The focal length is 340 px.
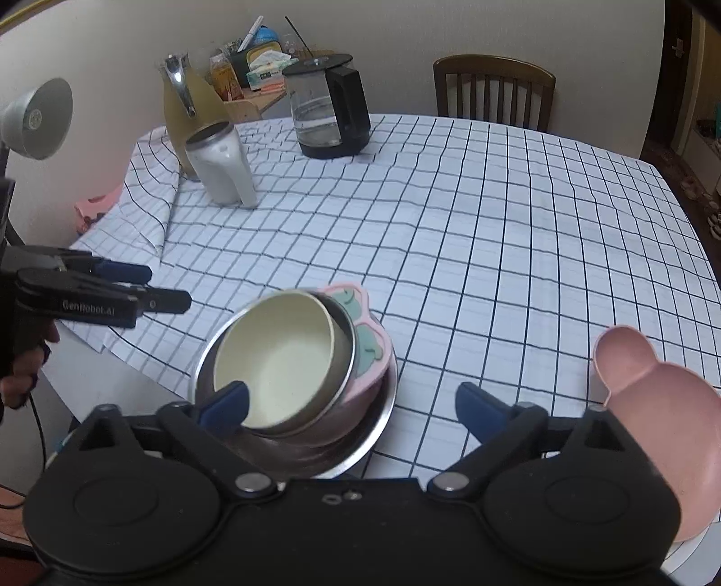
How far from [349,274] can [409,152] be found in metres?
0.297

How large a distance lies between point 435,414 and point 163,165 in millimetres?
800

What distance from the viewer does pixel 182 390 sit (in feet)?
1.129

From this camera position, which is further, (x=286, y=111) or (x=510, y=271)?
(x=286, y=111)

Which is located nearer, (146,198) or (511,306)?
(511,306)

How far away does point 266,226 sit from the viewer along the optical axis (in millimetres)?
490

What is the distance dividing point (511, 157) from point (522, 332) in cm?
36.9

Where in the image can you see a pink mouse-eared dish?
(649,392)

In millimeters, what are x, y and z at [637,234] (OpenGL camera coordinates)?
(439, 113, -372)

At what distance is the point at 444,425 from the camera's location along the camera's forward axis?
283 mm

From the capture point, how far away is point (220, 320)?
39.6cm

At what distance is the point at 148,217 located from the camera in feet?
1.769

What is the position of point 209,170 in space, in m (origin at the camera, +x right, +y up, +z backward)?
(-0.234, 0.221, -0.473)

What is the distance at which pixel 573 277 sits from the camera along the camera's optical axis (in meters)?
0.352

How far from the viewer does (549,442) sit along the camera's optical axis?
0.077 metres

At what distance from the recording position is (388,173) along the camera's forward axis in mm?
520

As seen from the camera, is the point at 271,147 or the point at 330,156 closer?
the point at 330,156

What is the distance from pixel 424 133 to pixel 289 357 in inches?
21.51
